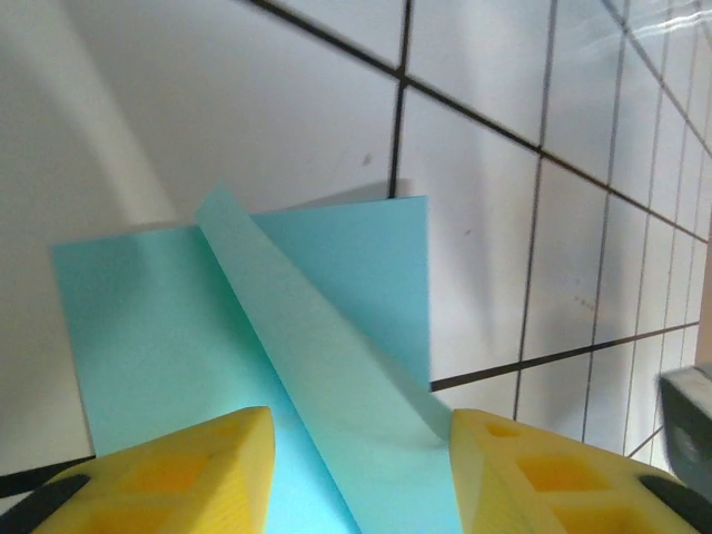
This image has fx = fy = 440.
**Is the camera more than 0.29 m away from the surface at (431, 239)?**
no

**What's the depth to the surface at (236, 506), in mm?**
roughly 68 mm

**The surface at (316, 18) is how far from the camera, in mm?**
roughly 111 mm

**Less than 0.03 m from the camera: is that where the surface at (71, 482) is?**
no

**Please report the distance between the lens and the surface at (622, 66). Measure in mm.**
roughly 273 mm

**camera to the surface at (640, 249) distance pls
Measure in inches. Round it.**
roughly 13 in

